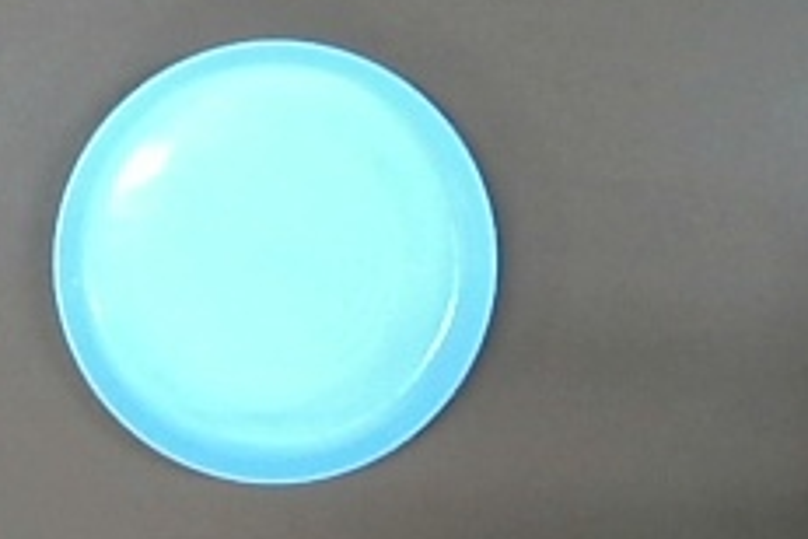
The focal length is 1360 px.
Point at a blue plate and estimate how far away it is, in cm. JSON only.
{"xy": [281, 257], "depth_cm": 58.4}
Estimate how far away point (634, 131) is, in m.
0.581
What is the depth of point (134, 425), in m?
0.579
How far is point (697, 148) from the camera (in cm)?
58.2
